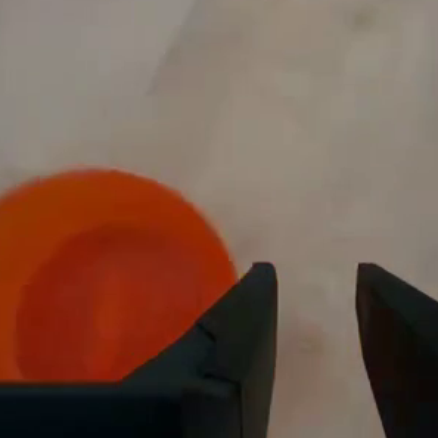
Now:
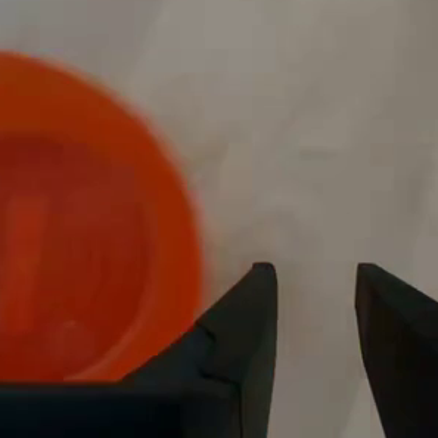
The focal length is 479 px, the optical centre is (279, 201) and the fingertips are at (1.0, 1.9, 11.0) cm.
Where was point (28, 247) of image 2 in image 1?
[118, 309]
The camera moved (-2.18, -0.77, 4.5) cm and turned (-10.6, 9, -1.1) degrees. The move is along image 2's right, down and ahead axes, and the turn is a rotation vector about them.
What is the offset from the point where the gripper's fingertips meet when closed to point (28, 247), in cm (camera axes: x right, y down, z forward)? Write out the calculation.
Same point in image 1: (118, 309)
Lens distortion: small
Without the rotation = (118, 309) rotated by (10.6, -9, 1.1) degrees = (33, 219)
Disparity in y = 219 - 247 = -28 px
Pixels from centre = 219 - 201 = 18 px
Depth = (focal length * move down - pixels from centre * move ahead) / disparity = (479 * (-0.77) - 18 * 4.5) / (-28) = (-368.83 - 81) / (-28) = -449.83 / (-28) = 16.1 cm
Right of the camera = (x - centre x) * depth / focal length = (28 - 279) * 16.1 / 479 = -8.4 cm
Down from the camera = (y - centre y) * depth / focal length = (247 - 201) * 16.1 / 479 = 1.5 cm
Offset = (right, down, depth) - fingertips = (-8.4, 1.5, 16.1) - (1.0, 1.9, 11.0) = (-9.4, -0.4, 5.1) cm
Would the fingertips close on that exact spot? no
